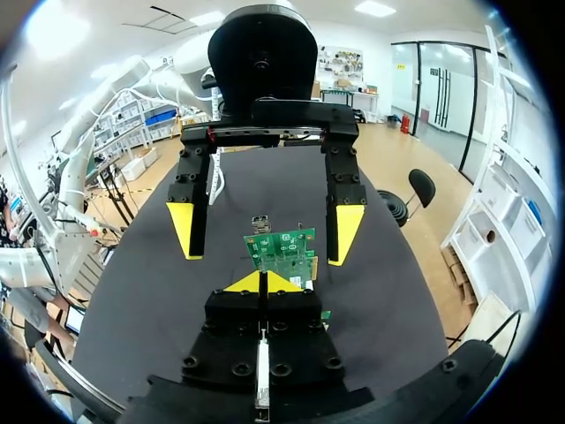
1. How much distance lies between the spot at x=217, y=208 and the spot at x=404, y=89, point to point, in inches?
About 191.7 inches
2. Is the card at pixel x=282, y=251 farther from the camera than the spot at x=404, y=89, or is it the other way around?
The spot at x=404, y=89
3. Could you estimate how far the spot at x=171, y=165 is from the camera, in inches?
About 100.1 inches
